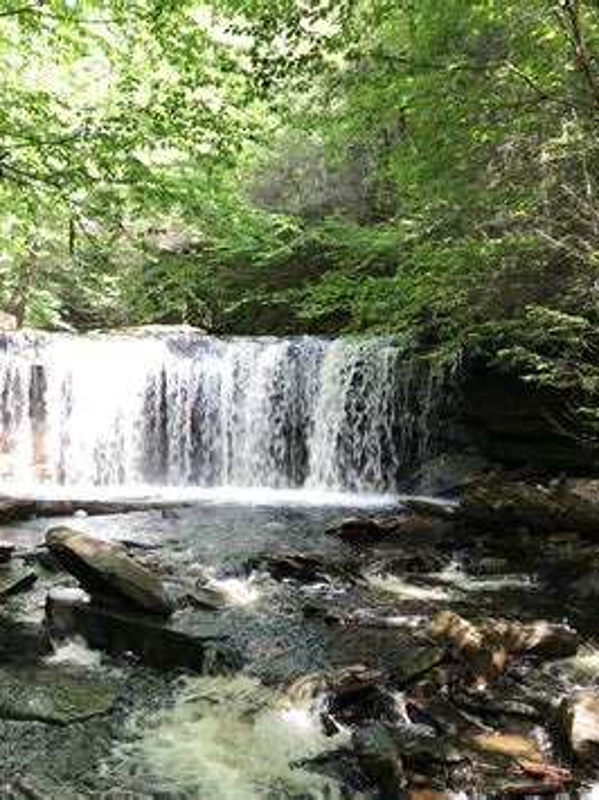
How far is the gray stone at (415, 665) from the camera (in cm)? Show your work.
Edges: (392, 678), (443, 649)
Real size ~ 42.1 cm
Size in the image = sqrt((443 - 392)**2 + (678 - 649)**2) = 59 px
Focal length ~ 740 px
Distance from the camera = focal length * real size / size in the image = 740 * 42.1 / 59 = 528.0 cm
